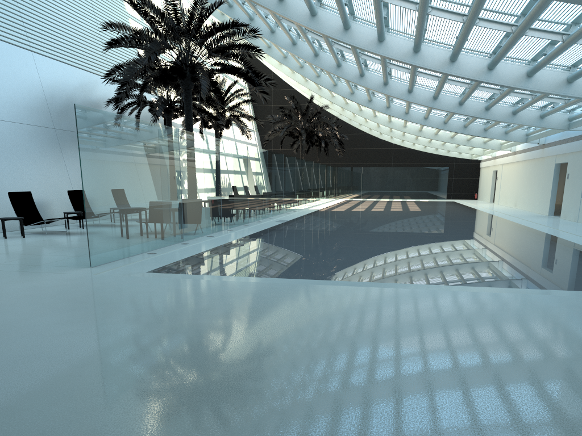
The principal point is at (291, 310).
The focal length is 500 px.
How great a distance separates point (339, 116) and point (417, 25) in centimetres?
3306

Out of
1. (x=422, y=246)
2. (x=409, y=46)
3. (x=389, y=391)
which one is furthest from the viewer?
(x=409, y=46)

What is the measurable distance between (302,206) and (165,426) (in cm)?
2563

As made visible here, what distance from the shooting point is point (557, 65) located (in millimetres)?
12274

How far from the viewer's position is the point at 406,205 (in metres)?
32.8

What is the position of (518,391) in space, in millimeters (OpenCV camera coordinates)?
(1641, 587, 3573)

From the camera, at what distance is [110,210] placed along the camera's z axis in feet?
29.6

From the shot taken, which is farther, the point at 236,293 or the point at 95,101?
the point at 95,101

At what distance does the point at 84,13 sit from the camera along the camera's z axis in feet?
66.3

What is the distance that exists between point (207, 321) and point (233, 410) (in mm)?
2207

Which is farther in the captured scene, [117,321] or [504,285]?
[504,285]

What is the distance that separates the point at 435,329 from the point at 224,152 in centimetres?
1141

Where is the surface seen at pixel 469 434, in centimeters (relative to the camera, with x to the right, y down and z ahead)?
(107, 74, 296)

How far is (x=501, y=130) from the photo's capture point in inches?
930

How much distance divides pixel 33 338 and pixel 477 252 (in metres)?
9.11

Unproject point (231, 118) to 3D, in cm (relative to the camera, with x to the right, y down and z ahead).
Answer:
(-308, -985, 2549)

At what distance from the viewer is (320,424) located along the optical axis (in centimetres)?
308

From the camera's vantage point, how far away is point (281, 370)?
395 cm

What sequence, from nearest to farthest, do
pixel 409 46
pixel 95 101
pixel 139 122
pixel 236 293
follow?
1. pixel 236 293
2. pixel 139 122
3. pixel 409 46
4. pixel 95 101

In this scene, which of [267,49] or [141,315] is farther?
[267,49]

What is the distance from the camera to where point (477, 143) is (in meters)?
29.4

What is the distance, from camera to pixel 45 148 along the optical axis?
654 inches

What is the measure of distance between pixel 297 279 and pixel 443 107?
13.8 m
